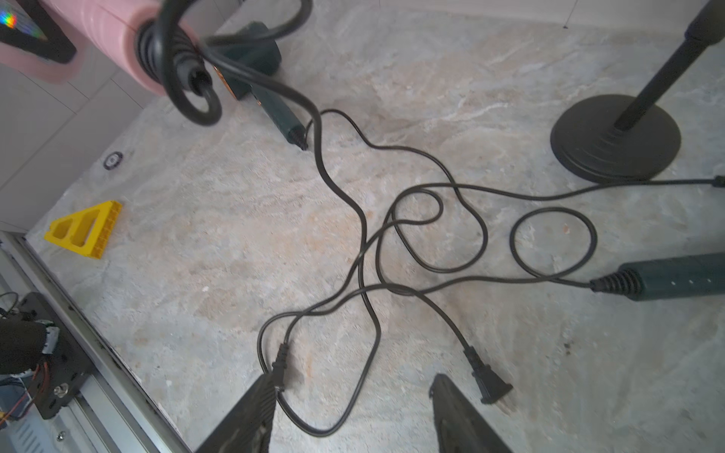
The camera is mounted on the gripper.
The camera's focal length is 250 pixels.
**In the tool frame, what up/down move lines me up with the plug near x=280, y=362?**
Down: 155 mm

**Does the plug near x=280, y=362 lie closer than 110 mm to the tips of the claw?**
No

